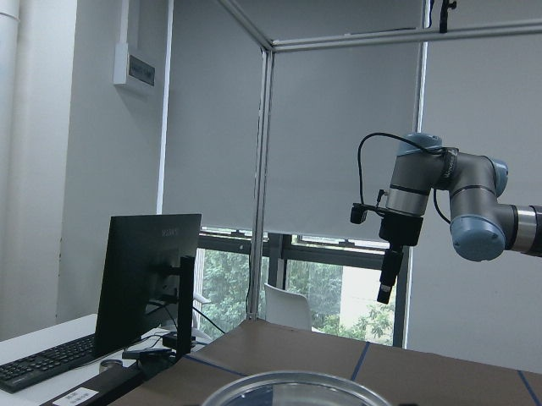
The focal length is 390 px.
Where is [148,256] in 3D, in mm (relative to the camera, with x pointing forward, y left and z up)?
(1005, 313, -133)

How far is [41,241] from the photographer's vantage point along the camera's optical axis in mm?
2064

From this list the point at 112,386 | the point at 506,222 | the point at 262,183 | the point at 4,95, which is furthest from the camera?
the point at 4,95

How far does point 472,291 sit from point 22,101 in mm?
2613

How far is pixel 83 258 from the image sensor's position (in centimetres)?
217.0

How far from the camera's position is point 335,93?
2401 mm

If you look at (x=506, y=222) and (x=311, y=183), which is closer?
(x=506, y=222)

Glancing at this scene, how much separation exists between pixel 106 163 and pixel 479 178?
2.093 metres

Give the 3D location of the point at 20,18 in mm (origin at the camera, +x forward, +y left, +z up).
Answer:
(2104, 1349, 1007)

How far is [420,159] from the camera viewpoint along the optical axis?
26.86 inches

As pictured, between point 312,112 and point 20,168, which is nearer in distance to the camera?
point 20,168

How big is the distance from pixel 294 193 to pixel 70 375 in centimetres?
167.7

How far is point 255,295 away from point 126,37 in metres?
1.806

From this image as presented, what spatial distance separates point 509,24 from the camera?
42.91 inches

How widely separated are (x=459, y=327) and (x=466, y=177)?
174.1 cm

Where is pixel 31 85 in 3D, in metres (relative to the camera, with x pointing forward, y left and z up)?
(2.090, 1.276, 0.635)

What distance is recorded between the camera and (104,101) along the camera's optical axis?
224.1 cm

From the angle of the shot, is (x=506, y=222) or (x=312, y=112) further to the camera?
(x=312, y=112)

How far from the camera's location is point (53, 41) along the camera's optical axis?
6.729ft

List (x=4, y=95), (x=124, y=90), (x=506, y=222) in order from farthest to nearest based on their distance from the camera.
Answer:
(x=124, y=90) > (x=4, y=95) > (x=506, y=222)

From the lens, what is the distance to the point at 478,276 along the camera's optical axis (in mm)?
2086

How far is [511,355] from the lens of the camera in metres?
2.026

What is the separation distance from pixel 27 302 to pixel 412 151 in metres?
2.169
